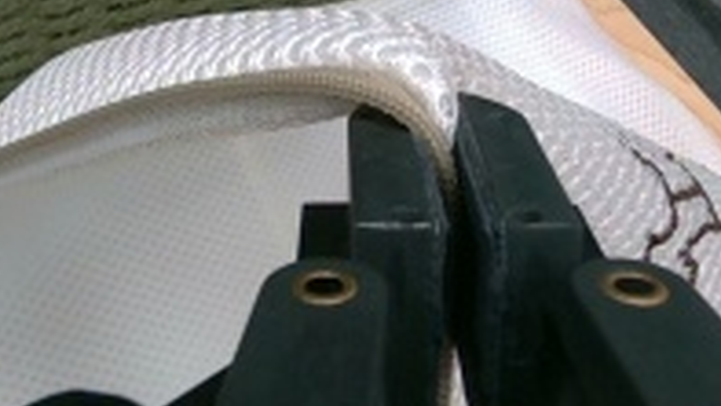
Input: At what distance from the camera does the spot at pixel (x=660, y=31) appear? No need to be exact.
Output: Approximately 1.28 meters
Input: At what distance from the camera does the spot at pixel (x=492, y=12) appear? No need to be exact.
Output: Approximately 0.38 meters
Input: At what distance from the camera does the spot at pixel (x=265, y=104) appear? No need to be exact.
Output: Approximately 0.13 meters
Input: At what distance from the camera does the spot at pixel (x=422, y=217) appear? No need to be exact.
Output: Approximately 0.08 meters
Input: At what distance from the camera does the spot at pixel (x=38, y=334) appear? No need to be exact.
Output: Approximately 0.26 meters
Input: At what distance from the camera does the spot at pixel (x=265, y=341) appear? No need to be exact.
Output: Approximately 0.07 meters
